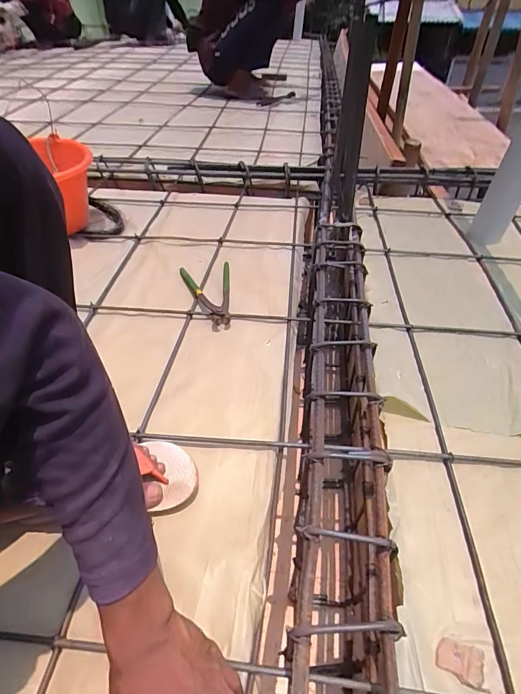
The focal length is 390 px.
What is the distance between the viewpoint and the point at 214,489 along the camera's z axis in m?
0.495

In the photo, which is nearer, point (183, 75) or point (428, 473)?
point (428, 473)

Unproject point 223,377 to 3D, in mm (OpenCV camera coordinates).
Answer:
(-61, 50, 637)

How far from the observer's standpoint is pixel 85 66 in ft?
6.997

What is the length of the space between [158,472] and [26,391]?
29.7 centimetres

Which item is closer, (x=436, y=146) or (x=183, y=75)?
(x=436, y=146)

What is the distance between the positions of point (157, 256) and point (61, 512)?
73.3cm

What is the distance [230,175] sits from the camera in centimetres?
114.9

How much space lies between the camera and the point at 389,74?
222.8 centimetres

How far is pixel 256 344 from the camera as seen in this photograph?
26.91 inches

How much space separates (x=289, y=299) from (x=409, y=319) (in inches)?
8.76

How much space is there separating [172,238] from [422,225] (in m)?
0.622

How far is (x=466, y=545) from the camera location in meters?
0.438

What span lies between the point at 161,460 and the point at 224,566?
0.149 metres

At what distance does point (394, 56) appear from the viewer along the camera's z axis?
7.464 ft

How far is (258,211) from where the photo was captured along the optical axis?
1.050 meters

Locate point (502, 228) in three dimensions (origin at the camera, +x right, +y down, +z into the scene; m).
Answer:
(0.540, -0.264, 0.867)

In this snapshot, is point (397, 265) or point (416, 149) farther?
point (416, 149)

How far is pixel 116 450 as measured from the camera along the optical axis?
259 millimetres

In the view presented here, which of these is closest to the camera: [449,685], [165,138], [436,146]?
[449,685]

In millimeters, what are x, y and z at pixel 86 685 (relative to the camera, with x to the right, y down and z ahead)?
(-163, 318, 365)

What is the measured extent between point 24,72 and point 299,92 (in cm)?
148.3

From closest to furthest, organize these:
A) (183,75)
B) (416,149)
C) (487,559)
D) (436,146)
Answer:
1. (487,559)
2. (416,149)
3. (436,146)
4. (183,75)
